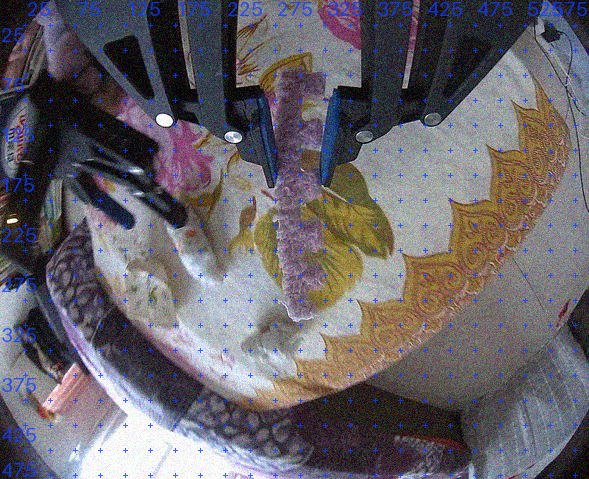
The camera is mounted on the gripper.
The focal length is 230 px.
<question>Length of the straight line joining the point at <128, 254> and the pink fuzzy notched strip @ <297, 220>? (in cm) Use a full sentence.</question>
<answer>Between the point at <128, 254> and the pink fuzzy notched strip @ <297, 220>, the distance is 27.5 centimetres.</answer>
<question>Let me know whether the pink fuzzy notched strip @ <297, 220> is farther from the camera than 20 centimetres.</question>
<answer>No</answer>
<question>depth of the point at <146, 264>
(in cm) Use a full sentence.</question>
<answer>The estimated depth of the point at <146, 264> from the camera is 22.6 centimetres.</answer>
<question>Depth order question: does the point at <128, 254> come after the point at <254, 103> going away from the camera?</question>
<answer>Yes</answer>
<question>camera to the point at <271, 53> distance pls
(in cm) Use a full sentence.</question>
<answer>The point at <271, 53> appears at a camera distance of 14.1 centimetres.</answer>
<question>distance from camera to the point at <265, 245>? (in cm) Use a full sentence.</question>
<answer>The z-distance from the camera to the point at <265, 245> is 20.3 centimetres.</answer>
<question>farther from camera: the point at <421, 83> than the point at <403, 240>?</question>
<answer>No</answer>
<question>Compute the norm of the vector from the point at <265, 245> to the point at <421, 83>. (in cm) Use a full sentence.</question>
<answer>The direct distance between the point at <265, 245> and the point at <421, 83> works out to 17.5 centimetres.</answer>
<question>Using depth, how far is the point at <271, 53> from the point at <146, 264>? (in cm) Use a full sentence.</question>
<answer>The vector from the point at <271, 53> to the point at <146, 264> has a length of 25.8 centimetres.</answer>
